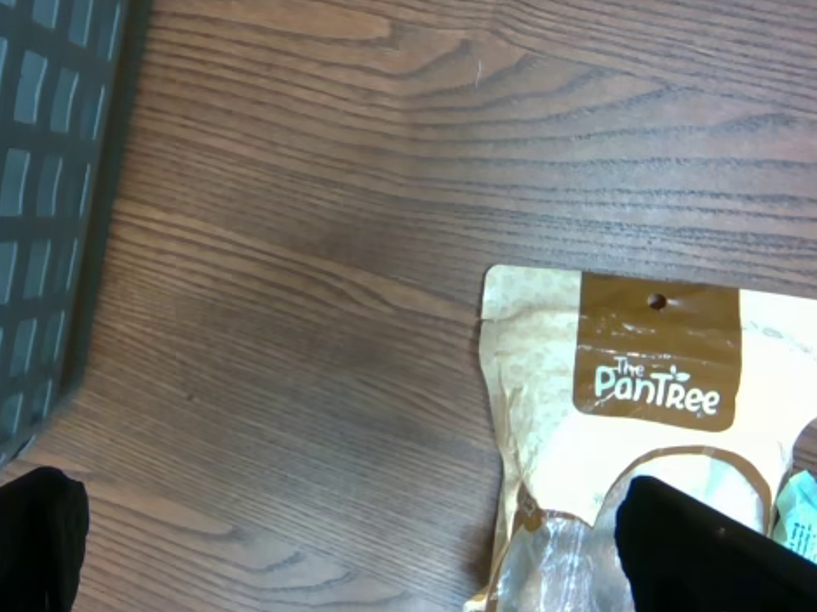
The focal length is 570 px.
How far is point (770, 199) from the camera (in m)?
0.253
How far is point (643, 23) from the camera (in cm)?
25.6
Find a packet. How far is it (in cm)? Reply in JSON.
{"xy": [662, 379], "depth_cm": 24.6}
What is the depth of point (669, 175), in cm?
26.0
